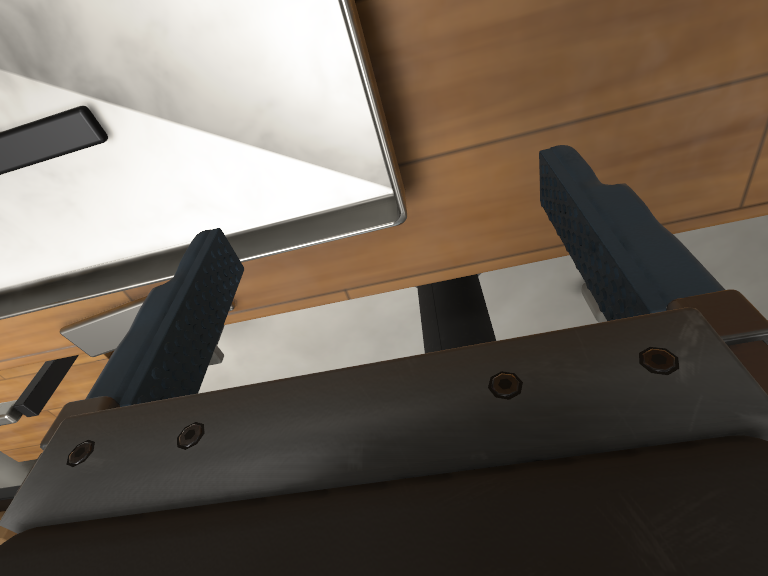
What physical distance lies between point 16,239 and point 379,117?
0.360 metres

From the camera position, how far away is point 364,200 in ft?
1.238

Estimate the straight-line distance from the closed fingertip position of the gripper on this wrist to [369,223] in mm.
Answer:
203

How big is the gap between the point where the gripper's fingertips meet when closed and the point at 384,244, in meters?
0.263

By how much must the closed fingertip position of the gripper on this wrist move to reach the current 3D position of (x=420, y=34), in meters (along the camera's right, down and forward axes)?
(0.028, -0.150, 0.147)

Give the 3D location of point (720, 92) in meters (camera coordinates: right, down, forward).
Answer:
(0.256, -0.149, 0.328)

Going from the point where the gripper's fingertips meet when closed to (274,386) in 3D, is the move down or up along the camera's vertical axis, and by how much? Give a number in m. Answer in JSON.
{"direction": "down", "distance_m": 0.043}

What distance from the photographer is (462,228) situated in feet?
1.327

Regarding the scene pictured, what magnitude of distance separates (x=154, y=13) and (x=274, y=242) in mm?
176

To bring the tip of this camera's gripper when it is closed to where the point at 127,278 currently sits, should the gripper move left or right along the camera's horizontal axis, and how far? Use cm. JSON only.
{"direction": "left", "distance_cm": 23.2}

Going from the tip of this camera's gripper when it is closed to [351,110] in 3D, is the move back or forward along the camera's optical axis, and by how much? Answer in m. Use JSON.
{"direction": "forward", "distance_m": 0.175}

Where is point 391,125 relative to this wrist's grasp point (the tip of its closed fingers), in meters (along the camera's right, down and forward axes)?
(0.008, -0.102, 0.188)

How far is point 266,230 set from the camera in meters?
0.391

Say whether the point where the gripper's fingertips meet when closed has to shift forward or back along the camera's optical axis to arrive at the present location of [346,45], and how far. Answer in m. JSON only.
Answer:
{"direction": "forward", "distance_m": 0.147}

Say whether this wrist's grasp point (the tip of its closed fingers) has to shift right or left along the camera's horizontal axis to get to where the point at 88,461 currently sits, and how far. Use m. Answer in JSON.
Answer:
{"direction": "left", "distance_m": 0.047}

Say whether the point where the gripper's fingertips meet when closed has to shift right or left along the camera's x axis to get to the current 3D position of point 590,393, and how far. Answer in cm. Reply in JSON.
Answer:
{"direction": "right", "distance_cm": 3.0}

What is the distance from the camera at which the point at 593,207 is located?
109 millimetres

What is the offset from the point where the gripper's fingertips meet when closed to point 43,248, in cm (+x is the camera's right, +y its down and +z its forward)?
(-31.8, -1.1, 25.4)

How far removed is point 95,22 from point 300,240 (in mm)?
198

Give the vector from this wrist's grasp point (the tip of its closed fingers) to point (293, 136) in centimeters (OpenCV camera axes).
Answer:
(-6.9, -9.4, 18.8)
